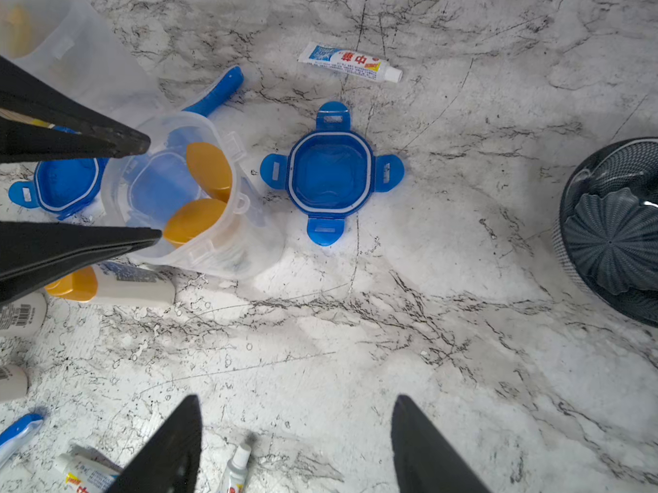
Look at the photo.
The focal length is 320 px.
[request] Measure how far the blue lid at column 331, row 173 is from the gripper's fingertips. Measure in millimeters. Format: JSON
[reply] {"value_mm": 244}
